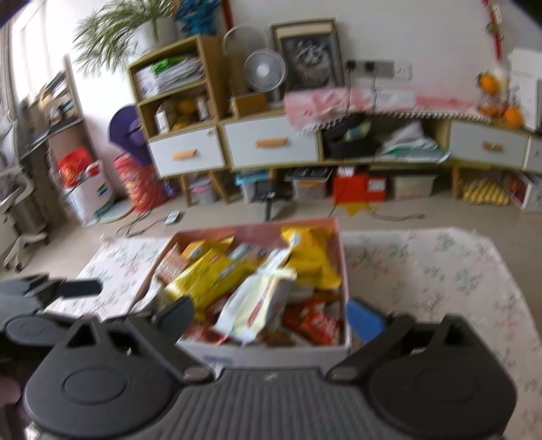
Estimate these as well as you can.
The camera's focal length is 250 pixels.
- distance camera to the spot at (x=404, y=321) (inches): 3.3
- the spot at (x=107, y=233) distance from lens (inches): 48.3
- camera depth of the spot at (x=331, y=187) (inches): 43.2
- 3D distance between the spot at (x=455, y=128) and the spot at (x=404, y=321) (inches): 40.5
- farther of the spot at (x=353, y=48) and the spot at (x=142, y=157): spot at (x=142, y=157)
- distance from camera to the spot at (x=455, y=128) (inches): 28.3
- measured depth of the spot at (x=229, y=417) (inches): 1.6
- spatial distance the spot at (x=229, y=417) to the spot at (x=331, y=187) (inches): 44.3
